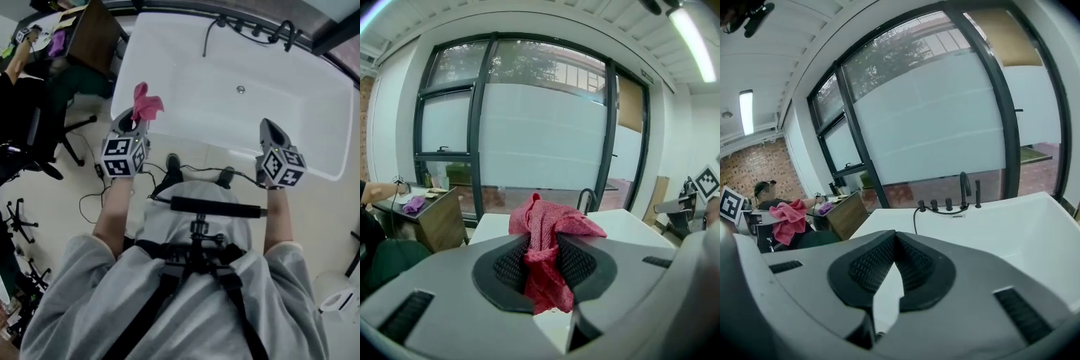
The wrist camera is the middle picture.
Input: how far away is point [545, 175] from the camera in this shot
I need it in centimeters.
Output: 130.8
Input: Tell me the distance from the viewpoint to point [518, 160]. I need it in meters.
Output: 1.214
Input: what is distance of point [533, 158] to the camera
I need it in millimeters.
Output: 1227
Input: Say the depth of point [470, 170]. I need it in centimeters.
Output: 117.6
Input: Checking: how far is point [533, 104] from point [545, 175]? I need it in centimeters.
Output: 86.1
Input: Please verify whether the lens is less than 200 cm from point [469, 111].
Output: Yes
